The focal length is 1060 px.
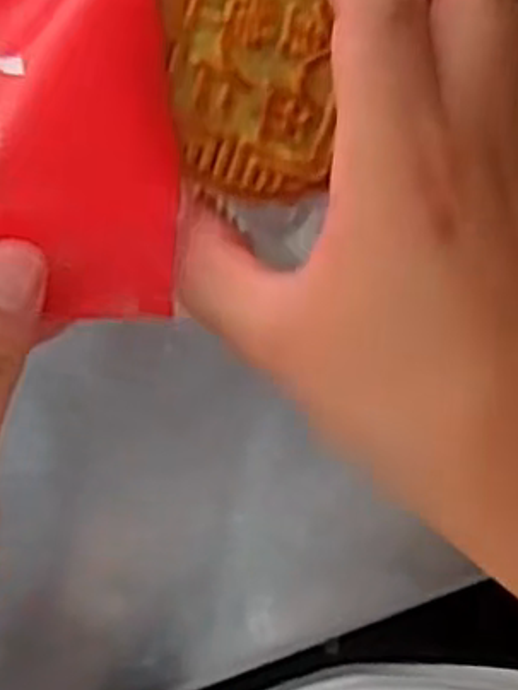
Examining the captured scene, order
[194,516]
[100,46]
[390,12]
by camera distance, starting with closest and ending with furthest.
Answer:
1. [390,12]
2. [100,46]
3. [194,516]

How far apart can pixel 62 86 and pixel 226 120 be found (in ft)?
0.125

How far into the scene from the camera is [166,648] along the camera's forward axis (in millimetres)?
491

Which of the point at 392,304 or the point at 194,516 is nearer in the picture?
the point at 392,304

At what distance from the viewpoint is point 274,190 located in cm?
25.0

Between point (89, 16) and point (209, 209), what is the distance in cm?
5.1

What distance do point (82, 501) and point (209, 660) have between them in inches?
3.53

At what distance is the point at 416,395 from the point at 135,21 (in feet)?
0.334

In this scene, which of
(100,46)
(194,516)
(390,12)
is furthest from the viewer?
(194,516)

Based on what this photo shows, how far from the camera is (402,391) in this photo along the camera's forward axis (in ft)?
0.718

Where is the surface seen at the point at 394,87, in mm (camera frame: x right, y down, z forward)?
(27, -52, 209)

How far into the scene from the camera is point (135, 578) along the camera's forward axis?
0.490 m

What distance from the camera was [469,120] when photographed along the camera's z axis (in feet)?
0.722

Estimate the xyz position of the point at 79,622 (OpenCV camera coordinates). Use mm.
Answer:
(-82, 127, 512)

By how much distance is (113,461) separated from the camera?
0.478 metres

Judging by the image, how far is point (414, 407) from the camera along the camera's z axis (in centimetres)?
21.9

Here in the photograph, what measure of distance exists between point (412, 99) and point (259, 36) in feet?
0.159

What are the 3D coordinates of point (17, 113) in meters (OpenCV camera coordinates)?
(-0.050, -0.049, 0.225)

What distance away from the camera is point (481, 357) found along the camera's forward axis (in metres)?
0.215

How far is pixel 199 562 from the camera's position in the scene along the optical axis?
478 millimetres

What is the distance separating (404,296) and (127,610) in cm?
31.8

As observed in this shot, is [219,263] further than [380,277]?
Yes
